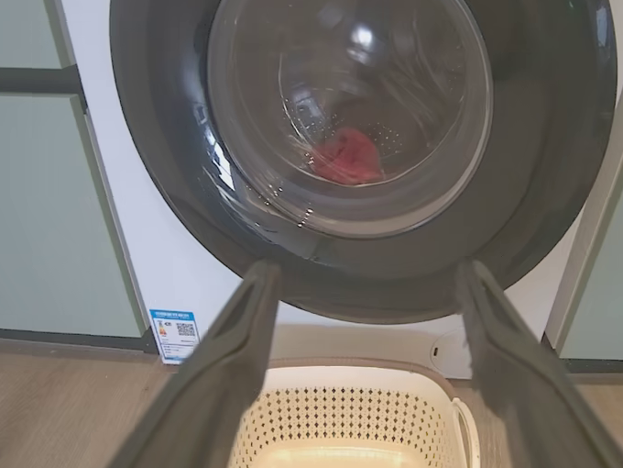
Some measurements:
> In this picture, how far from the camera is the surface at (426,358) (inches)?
27.1in
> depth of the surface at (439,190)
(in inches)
19.6in
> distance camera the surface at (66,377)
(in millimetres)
848mm
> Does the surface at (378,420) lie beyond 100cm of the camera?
no
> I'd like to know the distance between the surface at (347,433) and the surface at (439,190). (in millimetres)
377mm
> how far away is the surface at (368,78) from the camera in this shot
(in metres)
0.493m
